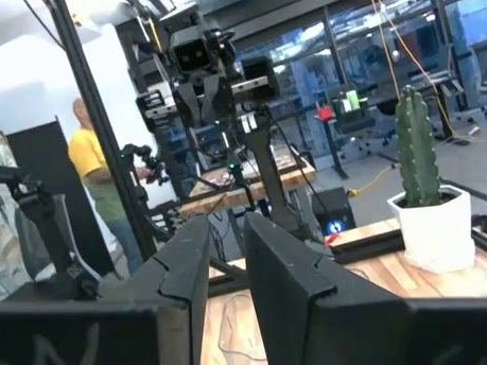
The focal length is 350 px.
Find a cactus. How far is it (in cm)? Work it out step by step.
Position in the image: (415, 126)
Opposite edges: (408, 86), (423, 206)
Apparent span = √((423 - 408)² + (206 - 86)²) = 121 px
Actual span ≈ 24.0 cm
Depth = focal length × actual span / apparent span = 350 × 24.0 / 121 = 69.4 cm
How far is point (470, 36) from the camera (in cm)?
422.4
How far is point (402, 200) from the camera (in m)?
0.746
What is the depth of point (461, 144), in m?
3.791
